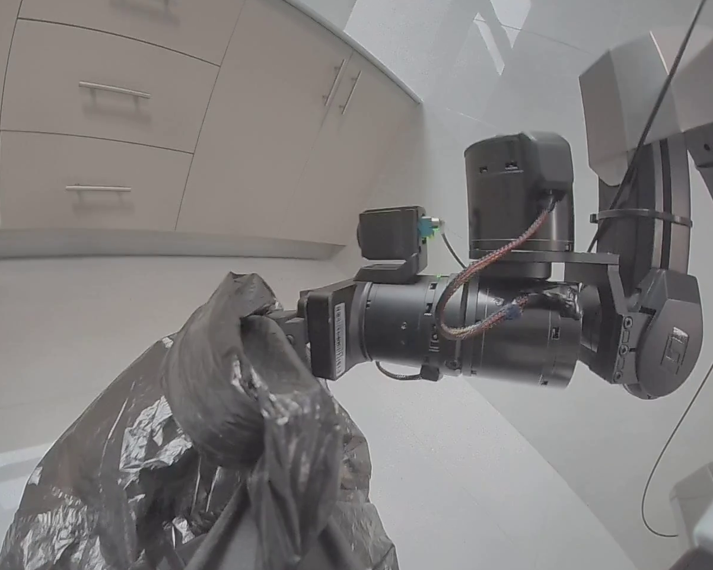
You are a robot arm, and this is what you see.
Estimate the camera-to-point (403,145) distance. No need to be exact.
Approximately 122 cm
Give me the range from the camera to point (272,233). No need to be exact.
Approximately 104 cm
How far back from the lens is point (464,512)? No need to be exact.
Approximately 58 cm
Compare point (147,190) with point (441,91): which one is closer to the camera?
Point (147,190)
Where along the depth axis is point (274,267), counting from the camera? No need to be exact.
Approximately 112 cm
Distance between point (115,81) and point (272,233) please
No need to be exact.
Approximately 67 cm
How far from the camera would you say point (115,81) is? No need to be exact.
Approximately 44 cm
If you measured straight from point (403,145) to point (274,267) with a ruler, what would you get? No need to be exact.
Approximately 71 cm
